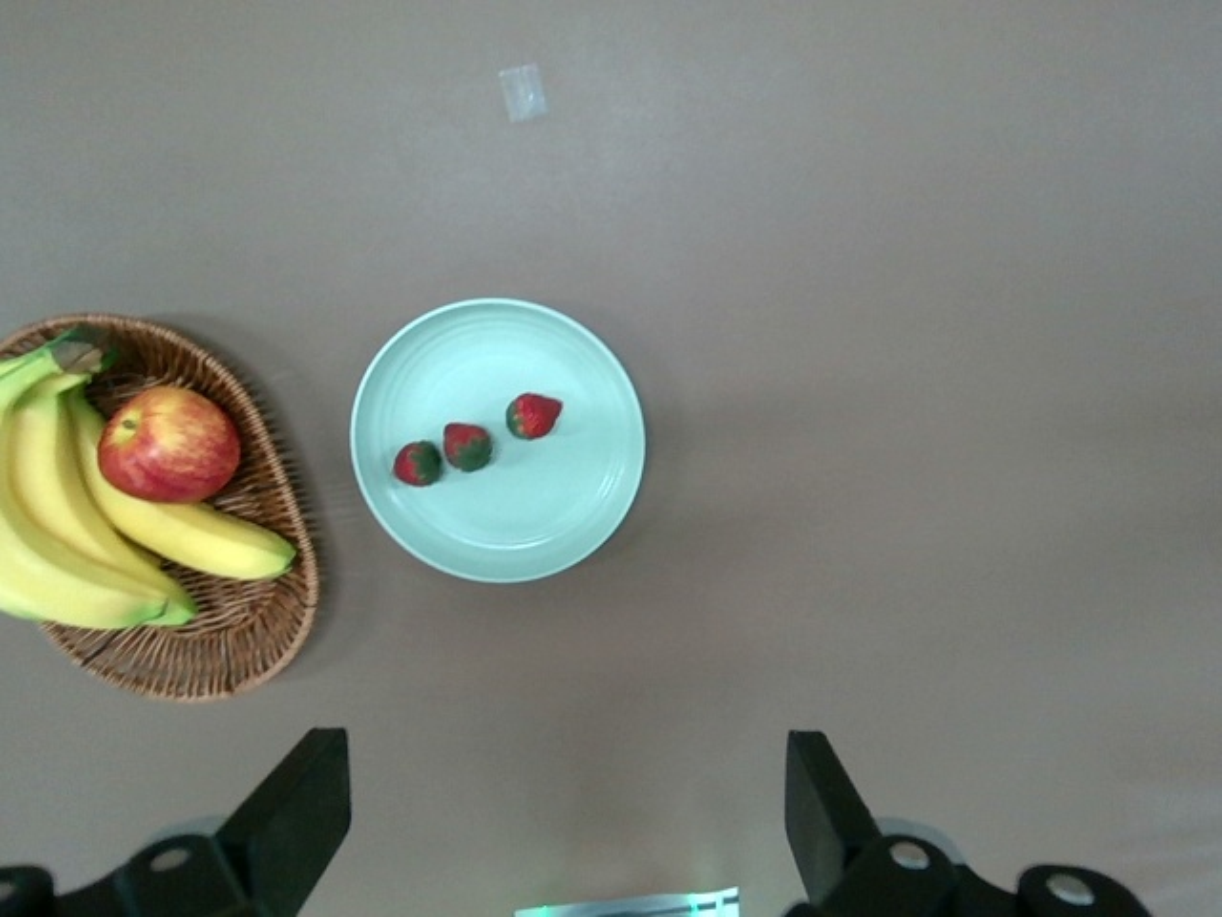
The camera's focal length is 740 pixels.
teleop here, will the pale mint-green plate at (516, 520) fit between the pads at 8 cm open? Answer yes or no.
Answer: no
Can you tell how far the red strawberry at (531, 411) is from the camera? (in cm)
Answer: 49 cm
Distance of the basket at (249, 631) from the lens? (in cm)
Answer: 54 cm
